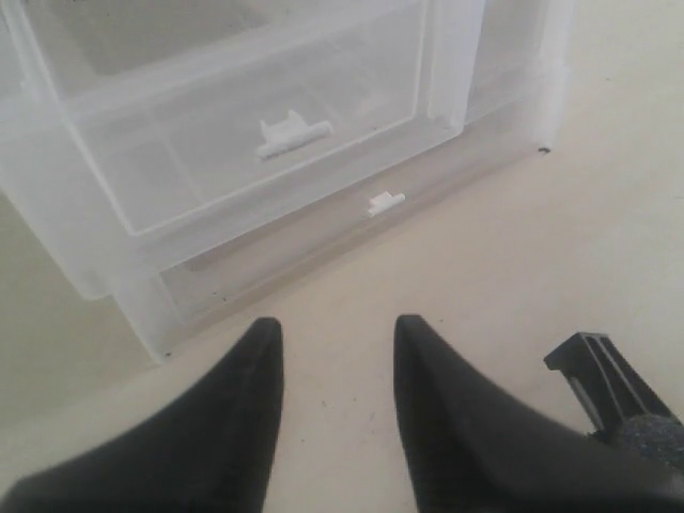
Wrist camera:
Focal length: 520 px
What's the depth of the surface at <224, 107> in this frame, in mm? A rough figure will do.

178

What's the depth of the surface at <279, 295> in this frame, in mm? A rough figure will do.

358

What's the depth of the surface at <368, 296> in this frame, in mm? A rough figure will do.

351

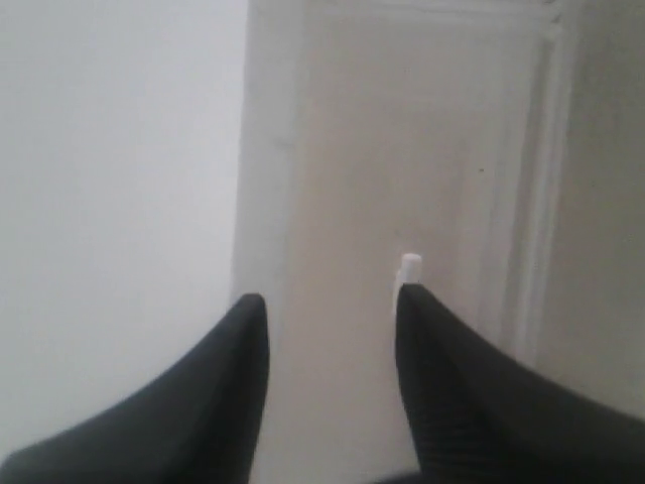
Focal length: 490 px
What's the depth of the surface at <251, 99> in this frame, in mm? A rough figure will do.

146

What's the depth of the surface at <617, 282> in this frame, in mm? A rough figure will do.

166

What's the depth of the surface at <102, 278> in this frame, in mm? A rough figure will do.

157

